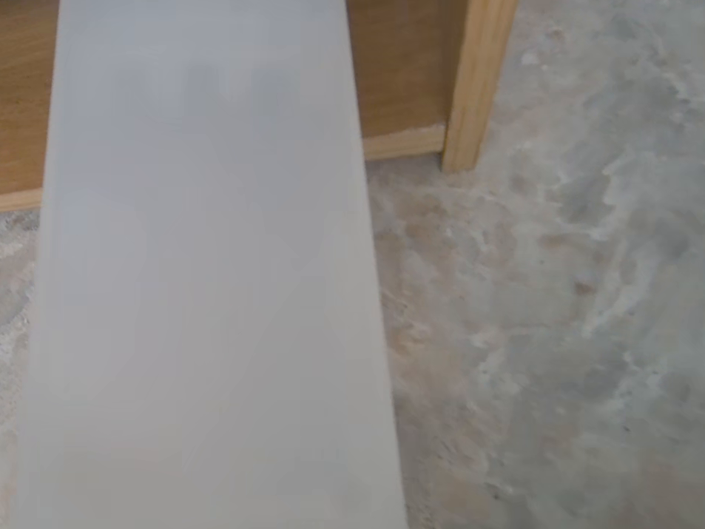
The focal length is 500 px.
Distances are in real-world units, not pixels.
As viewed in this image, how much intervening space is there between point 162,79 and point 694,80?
18.9 cm

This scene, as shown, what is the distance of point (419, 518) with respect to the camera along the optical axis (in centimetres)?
15.9

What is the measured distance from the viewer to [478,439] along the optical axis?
0.553 ft

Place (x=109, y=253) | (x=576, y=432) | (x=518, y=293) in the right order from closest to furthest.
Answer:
(x=109, y=253)
(x=576, y=432)
(x=518, y=293)

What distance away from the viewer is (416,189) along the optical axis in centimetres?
21.0

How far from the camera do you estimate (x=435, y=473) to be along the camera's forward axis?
0.164m

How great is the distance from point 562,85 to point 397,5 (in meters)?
0.067

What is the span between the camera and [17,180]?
204 mm

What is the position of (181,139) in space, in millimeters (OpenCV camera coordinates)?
(-35, -24, 100)

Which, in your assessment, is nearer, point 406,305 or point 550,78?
point 406,305

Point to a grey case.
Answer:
[205, 302]

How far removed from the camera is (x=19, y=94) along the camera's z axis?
8.93 inches

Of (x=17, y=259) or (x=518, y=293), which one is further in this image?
(x=17, y=259)

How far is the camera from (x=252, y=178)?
99 millimetres

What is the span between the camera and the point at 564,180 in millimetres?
207

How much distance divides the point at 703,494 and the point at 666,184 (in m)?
0.092

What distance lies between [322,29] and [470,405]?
0.115 m

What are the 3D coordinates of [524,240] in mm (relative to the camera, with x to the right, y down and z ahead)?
(56, -6, 198)
